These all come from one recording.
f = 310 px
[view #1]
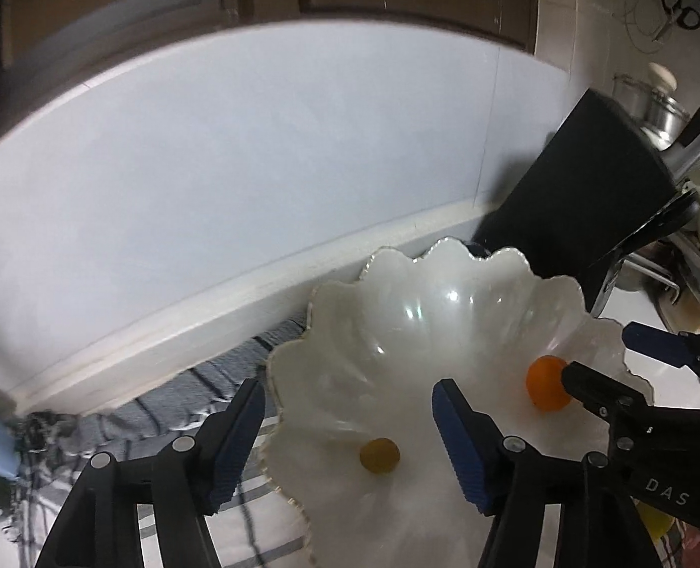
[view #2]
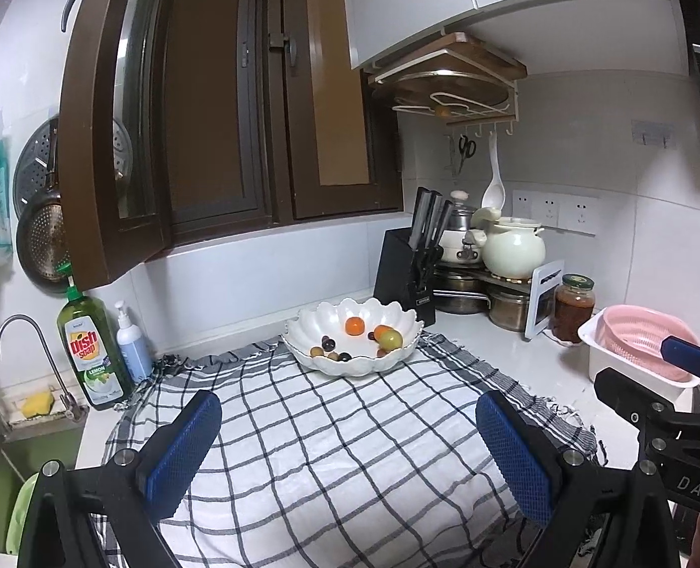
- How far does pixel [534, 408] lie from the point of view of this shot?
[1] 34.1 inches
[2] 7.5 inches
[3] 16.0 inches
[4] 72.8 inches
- [3] 16.0 inches
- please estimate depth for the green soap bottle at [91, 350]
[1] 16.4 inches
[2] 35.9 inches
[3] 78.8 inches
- [1] 16.4 inches
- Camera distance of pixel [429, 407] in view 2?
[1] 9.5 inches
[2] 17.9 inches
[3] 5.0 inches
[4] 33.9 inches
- [2] 17.9 inches
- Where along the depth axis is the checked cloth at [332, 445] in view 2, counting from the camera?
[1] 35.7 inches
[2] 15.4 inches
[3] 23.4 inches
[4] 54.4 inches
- [2] 15.4 inches
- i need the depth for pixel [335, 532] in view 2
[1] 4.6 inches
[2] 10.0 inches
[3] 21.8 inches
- [2] 10.0 inches
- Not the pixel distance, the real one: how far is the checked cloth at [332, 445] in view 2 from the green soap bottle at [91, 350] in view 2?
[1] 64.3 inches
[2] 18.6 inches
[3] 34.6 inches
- [2] 18.6 inches
